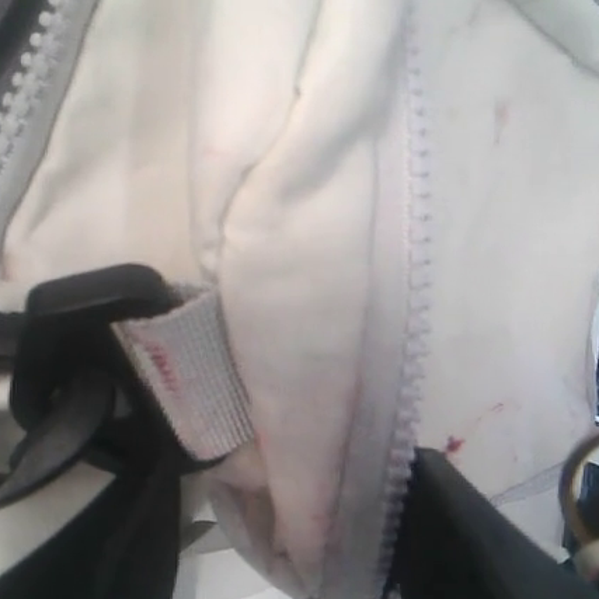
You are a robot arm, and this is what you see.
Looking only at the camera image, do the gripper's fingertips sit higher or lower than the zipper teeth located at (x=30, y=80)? In the camera image, the gripper's fingertips appear lower than the zipper teeth located at (x=30, y=80).
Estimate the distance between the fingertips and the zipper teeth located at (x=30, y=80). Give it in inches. Around 3.1 inches to the zipper teeth located at (x=30, y=80).
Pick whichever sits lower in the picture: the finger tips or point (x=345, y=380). The finger tips are lower in the picture.
